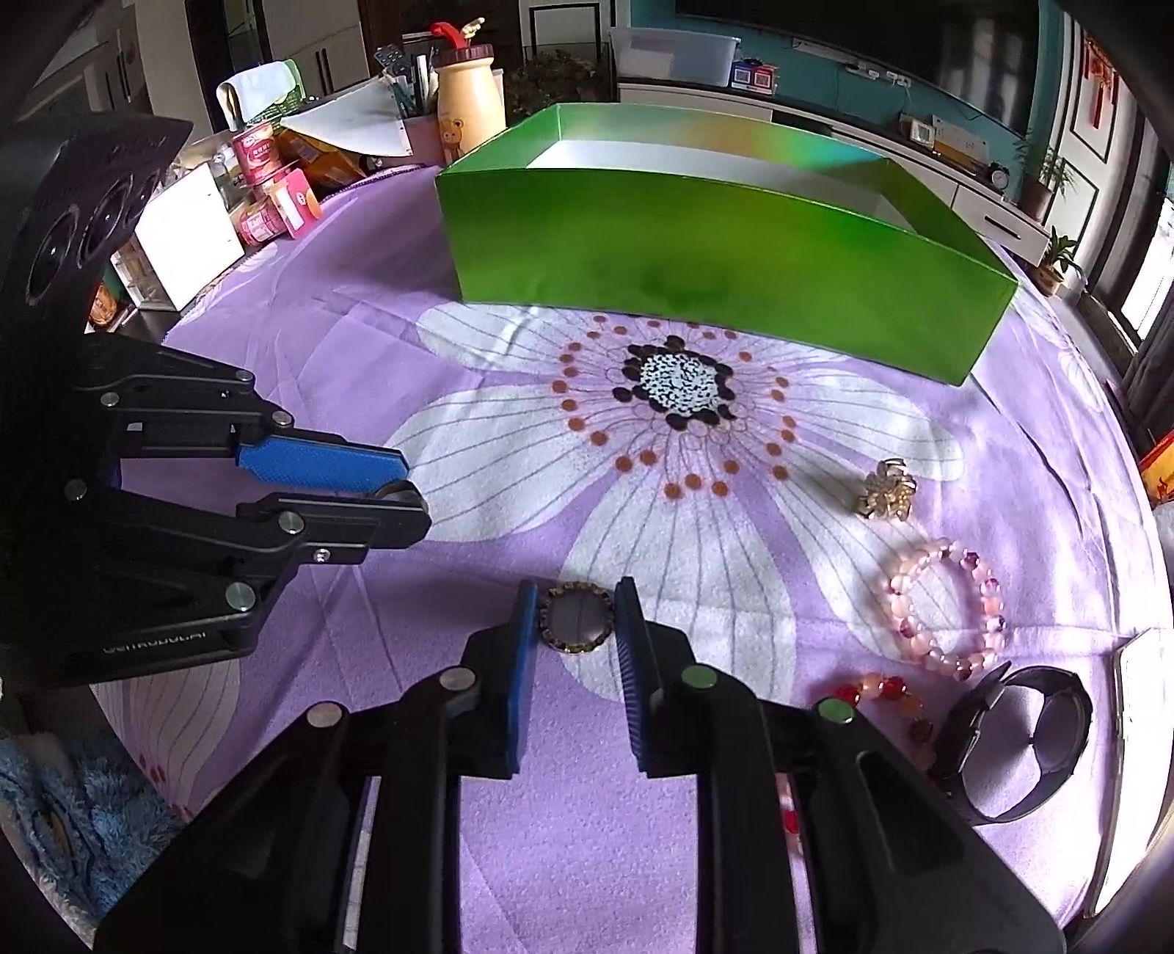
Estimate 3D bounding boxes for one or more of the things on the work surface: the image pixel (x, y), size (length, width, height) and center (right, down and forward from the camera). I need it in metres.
gold hair clip: [890, 491]; [0.017, 0.016, 0.018]; [0.108, 0.006, 0.137] m

